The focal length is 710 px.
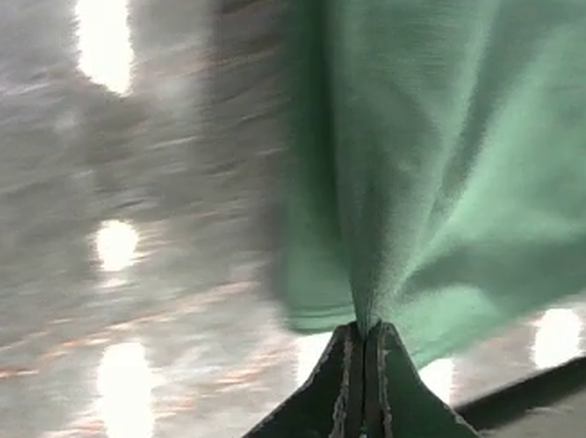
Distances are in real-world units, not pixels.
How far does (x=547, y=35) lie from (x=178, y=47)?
10.6 centimetres

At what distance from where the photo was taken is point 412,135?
0.595 ft

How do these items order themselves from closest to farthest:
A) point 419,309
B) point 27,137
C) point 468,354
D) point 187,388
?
point 27,137 < point 187,388 < point 419,309 < point 468,354

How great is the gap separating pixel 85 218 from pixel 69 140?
0.017 m

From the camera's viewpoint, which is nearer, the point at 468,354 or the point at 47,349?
the point at 47,349

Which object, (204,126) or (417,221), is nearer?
(204,126)

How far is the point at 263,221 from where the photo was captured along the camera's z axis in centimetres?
17.5

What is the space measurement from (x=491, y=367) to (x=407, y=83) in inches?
5.10

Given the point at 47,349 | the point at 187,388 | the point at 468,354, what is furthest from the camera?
the point at 468,354

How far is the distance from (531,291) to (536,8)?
0.098 metres

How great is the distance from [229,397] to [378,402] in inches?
4.02

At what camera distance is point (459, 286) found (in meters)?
0.216

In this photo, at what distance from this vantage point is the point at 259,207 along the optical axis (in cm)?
17.3

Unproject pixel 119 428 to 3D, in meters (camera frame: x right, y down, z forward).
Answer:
(-0.043, 0.053, 0.180)

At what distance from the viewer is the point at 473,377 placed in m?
0.254

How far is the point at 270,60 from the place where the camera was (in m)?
0.157

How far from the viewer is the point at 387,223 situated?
0.616 ft

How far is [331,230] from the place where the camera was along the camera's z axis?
0.186 metres

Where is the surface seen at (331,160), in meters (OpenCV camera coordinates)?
(0.010, -0.014, 0.177)

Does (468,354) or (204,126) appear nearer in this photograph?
(204,126)

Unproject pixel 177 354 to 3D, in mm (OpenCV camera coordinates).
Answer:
(-29, 34, 179)

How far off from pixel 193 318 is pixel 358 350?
6.0 centimetres

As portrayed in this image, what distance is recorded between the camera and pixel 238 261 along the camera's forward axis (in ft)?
0.580
